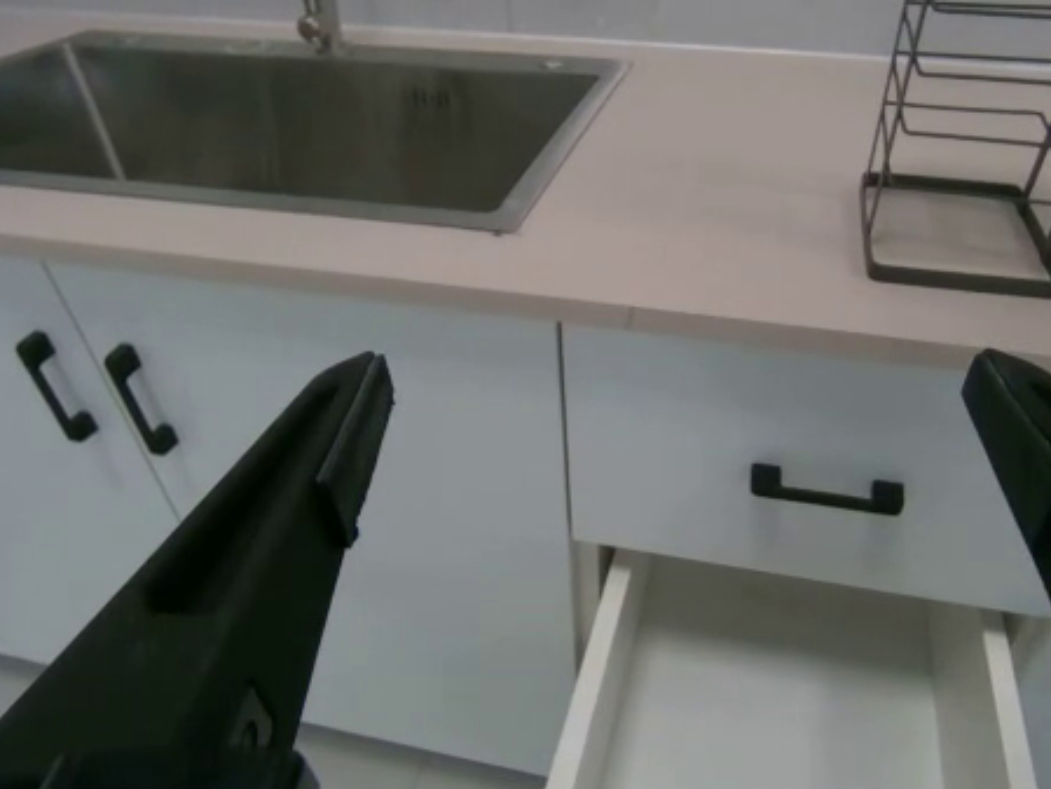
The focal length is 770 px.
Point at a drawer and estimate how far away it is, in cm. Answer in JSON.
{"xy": [782, 691], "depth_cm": 71.8}
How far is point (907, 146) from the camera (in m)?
0.682
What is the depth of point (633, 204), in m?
0.569
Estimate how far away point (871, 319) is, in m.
0.452
